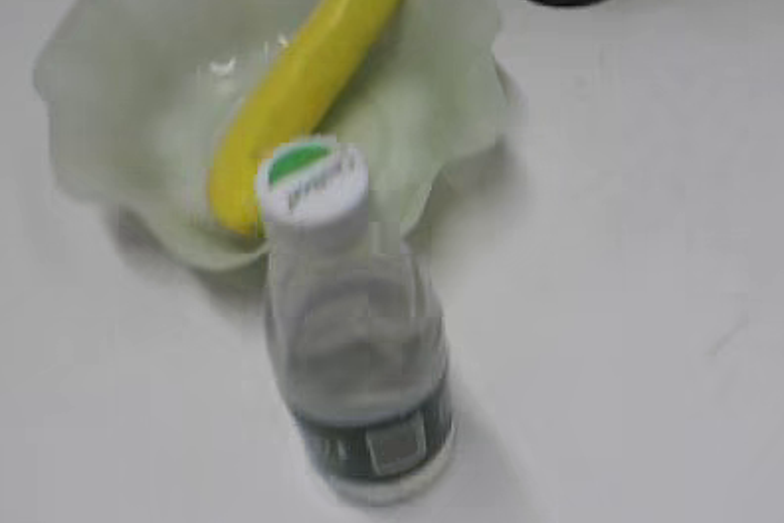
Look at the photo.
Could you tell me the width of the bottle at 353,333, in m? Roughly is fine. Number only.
0.05
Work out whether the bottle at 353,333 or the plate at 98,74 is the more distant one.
plate
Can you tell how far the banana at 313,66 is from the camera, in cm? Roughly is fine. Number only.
45
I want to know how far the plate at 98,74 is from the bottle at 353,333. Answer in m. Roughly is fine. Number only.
0.25
